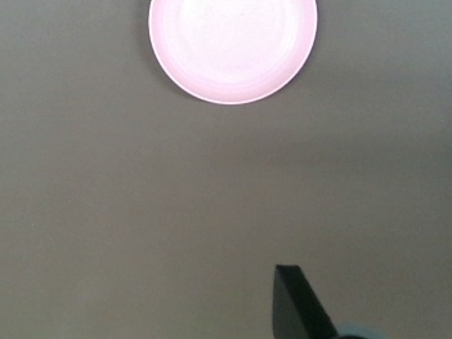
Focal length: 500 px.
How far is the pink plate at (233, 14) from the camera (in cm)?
59.0
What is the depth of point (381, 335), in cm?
69.3
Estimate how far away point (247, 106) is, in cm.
63.6
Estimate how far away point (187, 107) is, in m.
0.639
